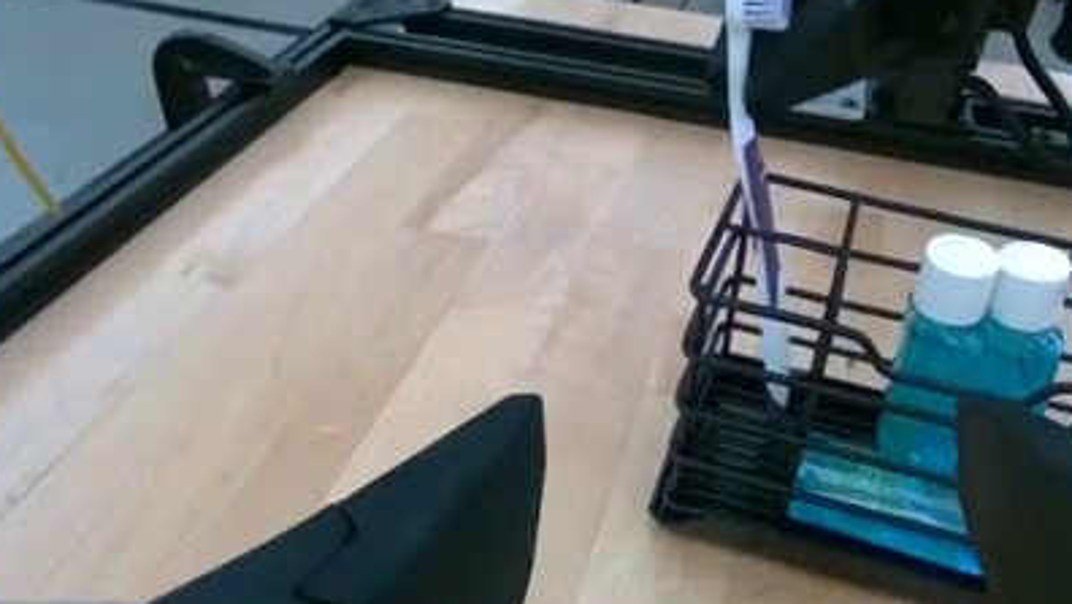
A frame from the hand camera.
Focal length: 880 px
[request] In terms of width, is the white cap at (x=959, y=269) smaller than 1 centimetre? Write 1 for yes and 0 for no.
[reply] 0
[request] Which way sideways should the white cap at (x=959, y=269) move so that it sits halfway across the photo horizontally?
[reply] left
